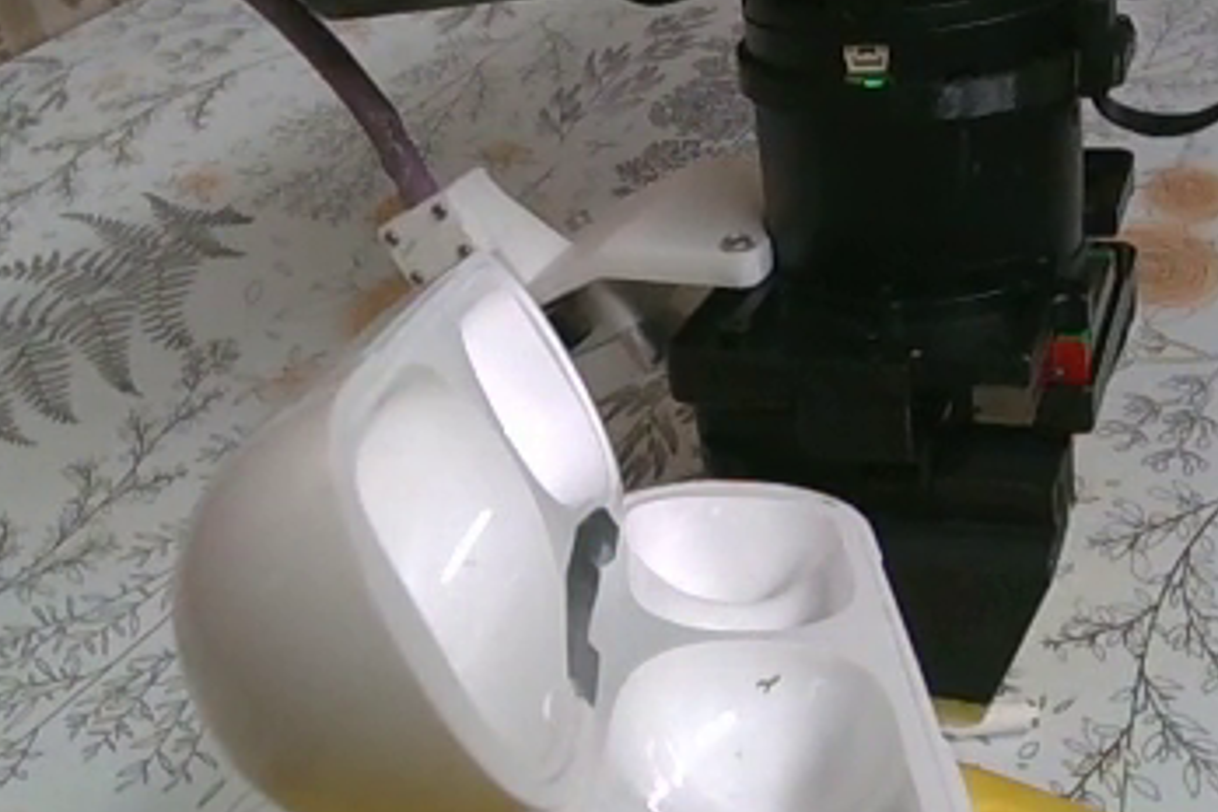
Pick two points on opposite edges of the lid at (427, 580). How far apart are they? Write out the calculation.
Real size ≈ 2.1 cm
Endpoints: (283, 413), (575, 752)
Size in the image = √((575 − 283)² + (752 − 413)²) = 447 px
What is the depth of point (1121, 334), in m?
0.251
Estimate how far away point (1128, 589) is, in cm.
31.6
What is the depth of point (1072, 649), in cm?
30.4
